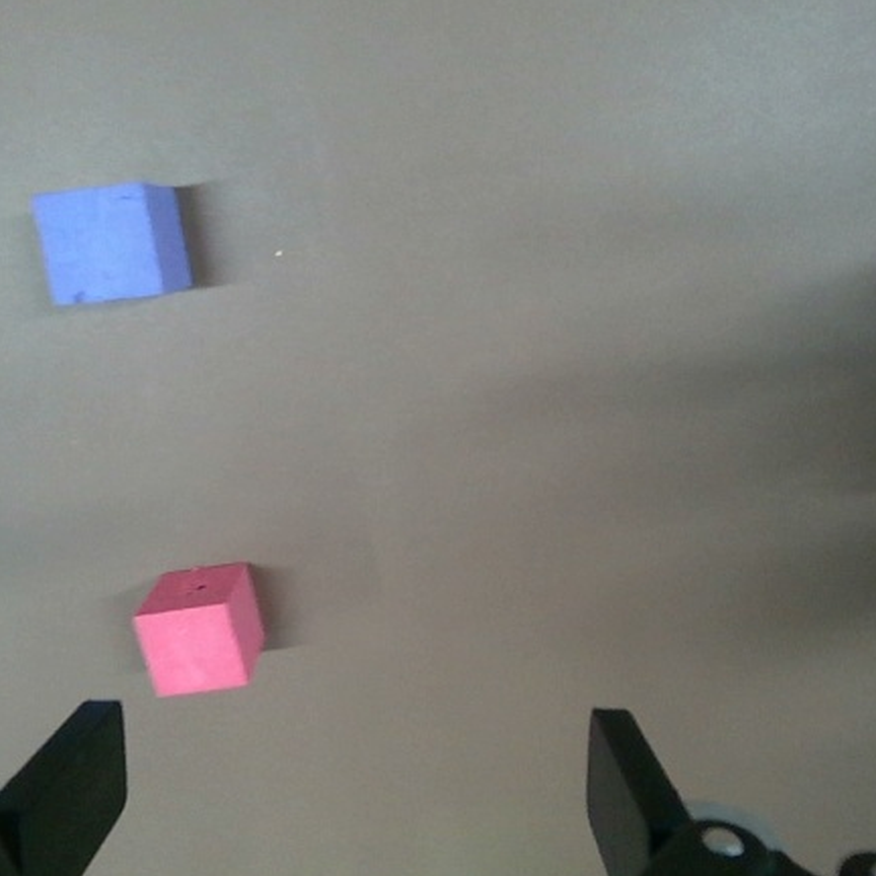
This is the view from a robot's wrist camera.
Does the end effector need a leftward or rightward shift to align with the pink cube?
Left
Moving forward 20 cm along where it's aimed, does the hand stay short of the pink cube? True or false?
True
